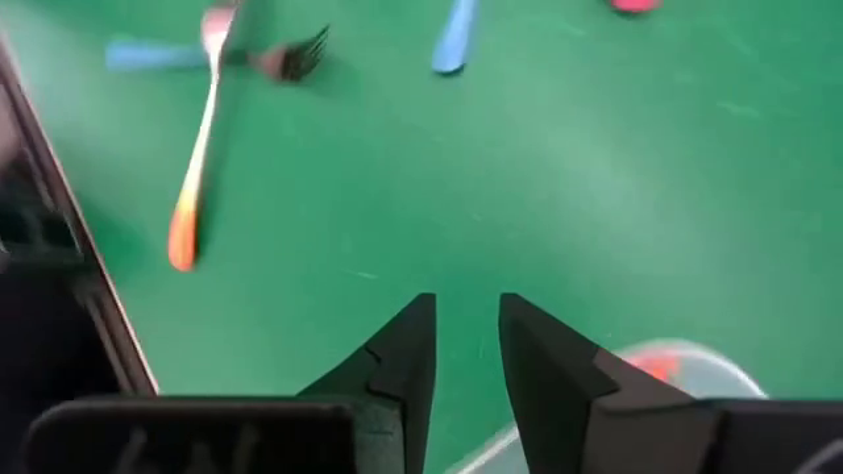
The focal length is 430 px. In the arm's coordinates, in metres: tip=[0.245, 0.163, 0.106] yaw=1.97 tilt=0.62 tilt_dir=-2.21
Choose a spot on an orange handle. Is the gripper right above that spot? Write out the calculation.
Orange handle: pixel (655, 362)
Spot straight below the gripper: (524, 312)
Gap right in the picture ≈ 0.056 m
Gap up in the picture ≈ -0.022 m
Picture right, in the arm's axes = (cos(yaw), sin(yaw)) = (cos(1.97), sin(1.97)) = (-0.389, 0.921)
Picture up, in the arm's axes = (-sin(yaw), cos(yaw)) = (-0.921, -0.389)
Move = gap right × picture right + gap up × picture up = 0.056 × (-0.389, 0.921) + (-0.022) × (-0.921, -0.389) = (-0.002, 0.060) m
Goal = tip + move = (0.245, 0.163) + (-0.002, 0.060) = (0.243, 0.223) m
Length of the move = √((-0.002)² + 0.060²) = 0.060 m
Lined up (within 0.02 m)? 0.060 ≥ 0.02, so no
